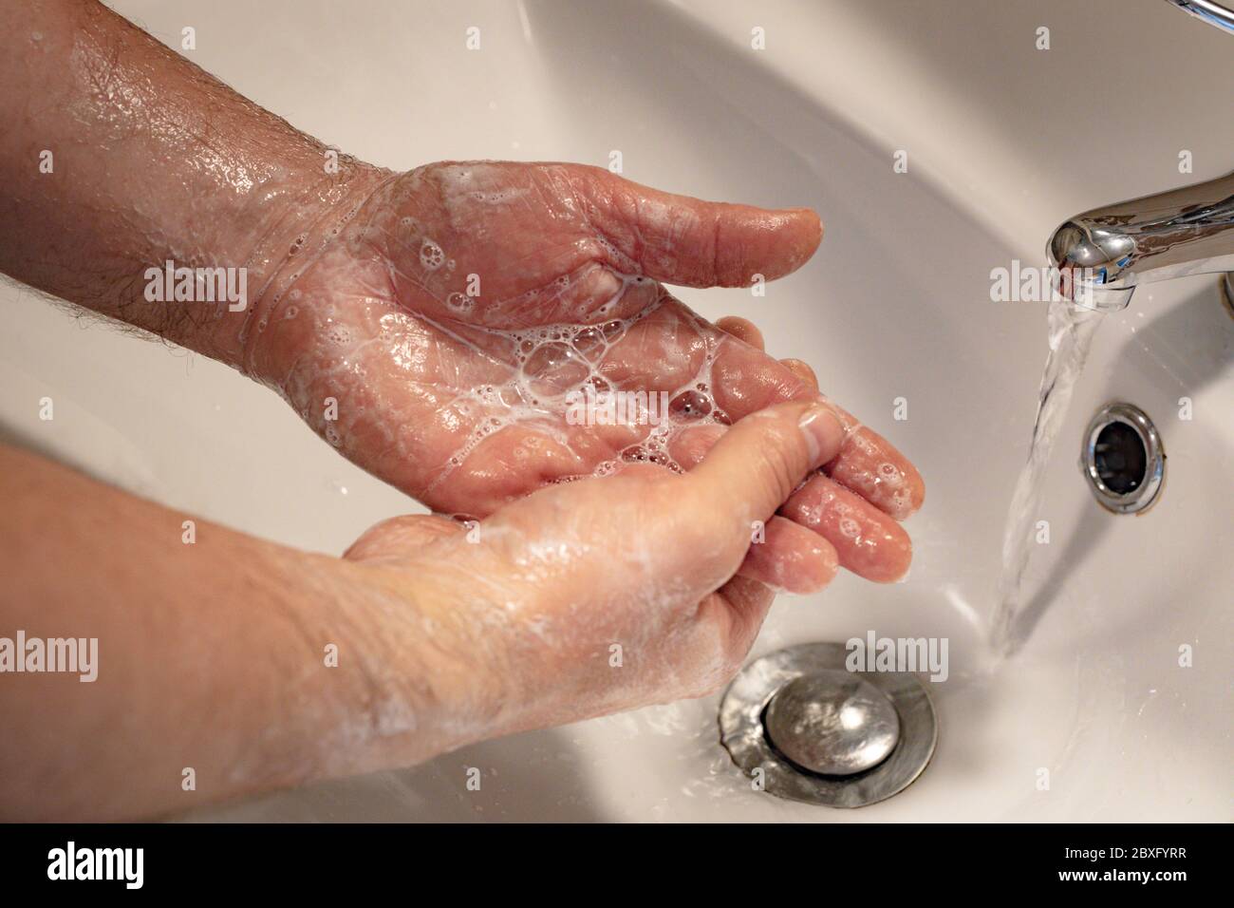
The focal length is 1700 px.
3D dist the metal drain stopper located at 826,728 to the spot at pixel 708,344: 118 mm
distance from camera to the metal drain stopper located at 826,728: 497 mm
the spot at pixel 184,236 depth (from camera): 495 mm
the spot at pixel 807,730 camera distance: 498 mm
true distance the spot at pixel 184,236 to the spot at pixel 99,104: 44 mm
